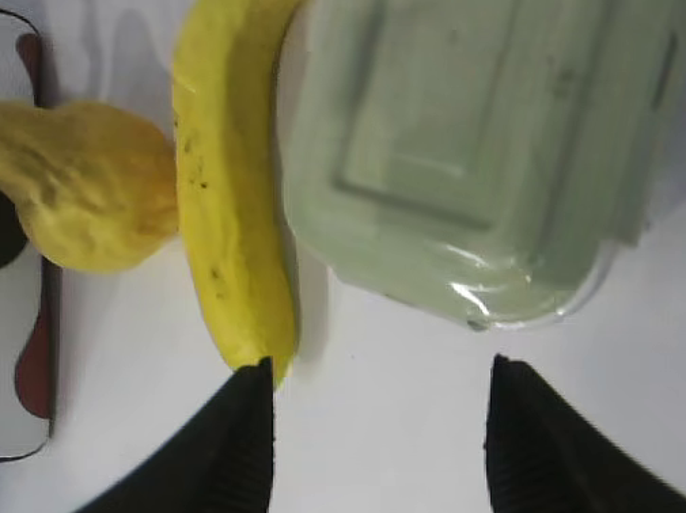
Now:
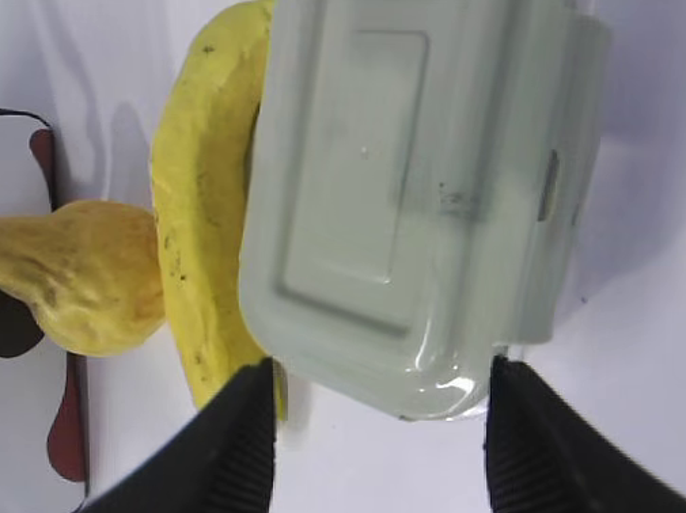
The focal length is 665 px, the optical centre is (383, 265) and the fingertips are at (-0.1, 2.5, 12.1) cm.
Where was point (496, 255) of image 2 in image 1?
[604, 143]
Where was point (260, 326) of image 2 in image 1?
[307, 224]
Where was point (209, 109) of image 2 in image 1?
[247, 6]
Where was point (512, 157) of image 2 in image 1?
[632, 36]
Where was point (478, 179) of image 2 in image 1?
[593, 58]
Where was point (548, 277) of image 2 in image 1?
[648, 175]
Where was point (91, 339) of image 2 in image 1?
[88, 249]
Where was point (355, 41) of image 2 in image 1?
out of view
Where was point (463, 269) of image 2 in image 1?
[566, 156]
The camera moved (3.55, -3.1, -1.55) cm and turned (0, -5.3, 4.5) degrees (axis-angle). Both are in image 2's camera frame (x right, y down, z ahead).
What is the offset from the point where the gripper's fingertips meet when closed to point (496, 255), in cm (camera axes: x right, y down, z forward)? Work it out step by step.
Same point in image 1: (604, 143)
Lens distortion: small
Without the rotation = (604, 143) rotated by (0, 5.3, -4.5) degrees = (664, 119)
Parallax in x = 664 - 496 = 168 px
Pixels from centre = 664 - 383 = 281 px
Depth = (focal length * move right - pixels from centre * move ahead) / parallax = (665 * 3.55 - 281 * (-1.55)) / 168 = (2360.75 - (-435.55)) / 168 = 2796.3 / 168 = 16.6 cm
Right of the camera = (x - centre x) * depth / focal length = (496 - 383) * 16.6 / 665 = 2.8 cm
Down from the camera = (y - centre y) * depth / focal length = (255 - 265) * 16.6 / 665 = -0.2 cm
Offset = (right, down, depth) - fingertips = (2.8, -0.2, 16.6) - (-0.1, 2.5, 12.1) = (2.9, -2.7, 4.5) cm
Between the fingers? no
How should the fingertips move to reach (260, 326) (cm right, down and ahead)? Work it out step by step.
Same point in image 1: (307, 224)
Lens distortion: small
Without the rotation = (307, 224) rotated by (0, 5.3, -4.5) degrees = (366, 228)
Parallax in x = 366 - 260 = 106 px
Pixels from centre = 366 - 383 = -17 px
Depth = (focal length * move right - pixels from centre * move ahead) / parallax = (665 * 3.55 - (-17) * (-1.55)) / 106 = (2360.75 - 26.35) / 106 = 2334.4 / 106 = 22.0 cm
Right of the camera = (x - centre x) * depth / focal length = (260 - 383) * 22.0 / 665 = -4.1 cm
Down from the camera = (y - centre y) * depth / focal length = (326 - 265) * 22.0 / 665 = 2.0 cm
Offset = (right, down, depth) - fingertips = (-4.1, 2.0, 22.0) - (-0.1, 2.5, 12.1) = (-4.0, -0.5, 9.9) cm
Between the fingers? no
